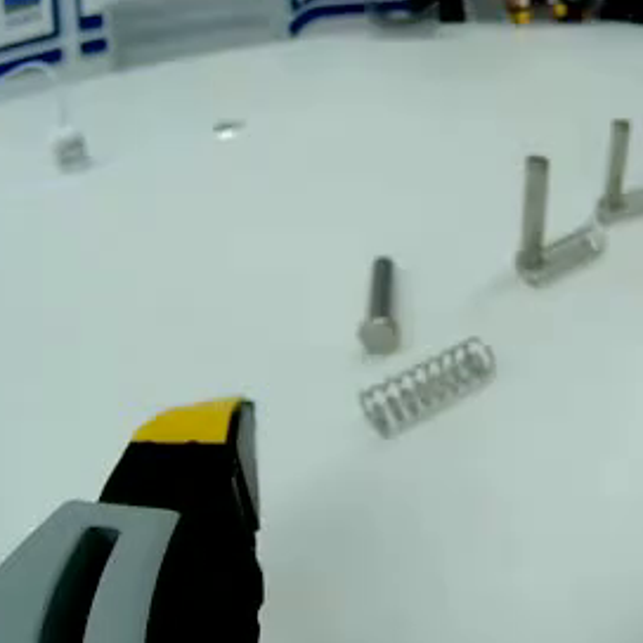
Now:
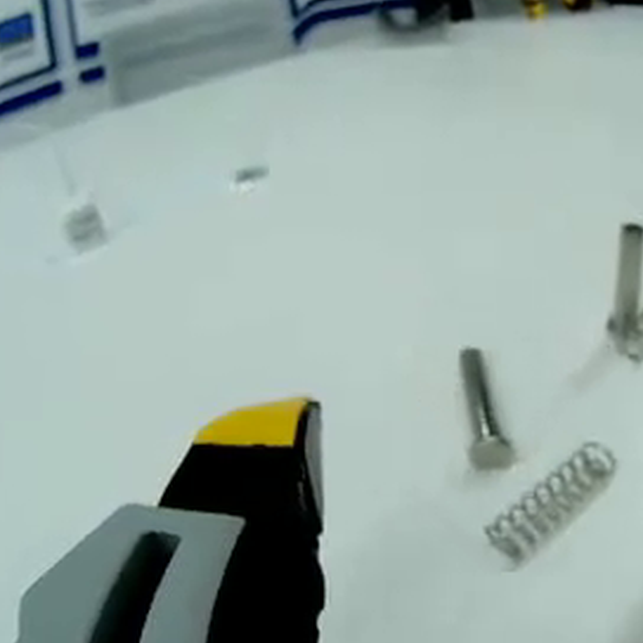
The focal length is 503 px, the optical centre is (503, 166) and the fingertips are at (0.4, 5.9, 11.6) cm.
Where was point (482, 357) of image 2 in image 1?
[392, 265]
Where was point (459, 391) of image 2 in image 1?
[367, 292]
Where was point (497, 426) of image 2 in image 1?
[390, 314]
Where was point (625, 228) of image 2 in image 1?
[529, 160]
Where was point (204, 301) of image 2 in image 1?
[167, 216]
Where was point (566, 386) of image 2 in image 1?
[465, 298]
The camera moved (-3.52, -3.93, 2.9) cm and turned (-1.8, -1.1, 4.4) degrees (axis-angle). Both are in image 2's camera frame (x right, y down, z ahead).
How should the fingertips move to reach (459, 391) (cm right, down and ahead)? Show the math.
Match in image 1: (367, 292)
Lens distortion: too large to triangulate
Estimated depth ≈ 20.0 cm
Right of the camera ≈ -1.9 cm
Down from the camera ≈ 9.6 cm
Offset = (right, down, depth) − fingertips = (-1.9, 9.6, 20.0) − (0.4, 5.9, 11.6) = (-2.3, 3.7, 8.4) cm
Between the fingers? no
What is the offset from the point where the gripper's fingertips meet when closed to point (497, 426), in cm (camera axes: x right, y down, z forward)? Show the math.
Match in image 1: (390, 314)
Lens distortion: too large to triangulate
Estimated depth ≈ 17.2 cm
Right of the camera ≈ -0.2 cm
Down from the camera ≈ 9.8 cm
Offset = (right, down, depth) − fingertips = (-0.2, 9.8, 17.2) − (0.4, 5.9, 11.6) = (-0.6, 3.9, 5.6) cm
Between the fingers? no
